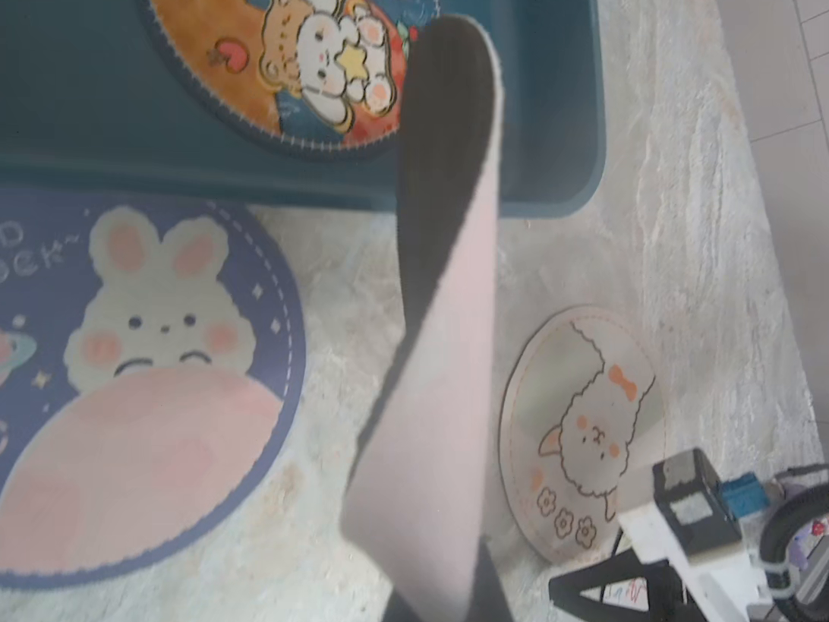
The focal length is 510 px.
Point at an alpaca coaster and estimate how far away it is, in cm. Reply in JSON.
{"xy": [582, 422], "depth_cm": 37.0}
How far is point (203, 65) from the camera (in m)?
0.248
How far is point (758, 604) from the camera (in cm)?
25.3
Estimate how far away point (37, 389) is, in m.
0.210
